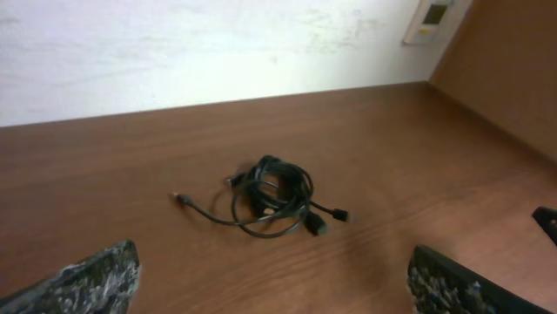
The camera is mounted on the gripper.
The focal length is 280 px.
Q1. Is pixel (319, 219) nearer the camera than pixel (250, 71), or is it the reverse?
A1. That would be pixel (319, 219).

Q2. Is pixel (275, 121) less than 1000 mm from the camera? (yes/no)
A2. yes

Q3. If I'm looking through this camera, how far away is pixel (189, 57)?
A3. Estimated at 539 mm.

Q4. Need depth of pixel (100, 230) from the camera.
A4. It's roughly 367 mm from the lens.

Q5. How far into the scene is pixel (309, 225), counting from the camera?
A5. Approximately 437 mm.

Q6. Find the distance between pixel (19, 72) and the camera.
A6. About 427 mm.

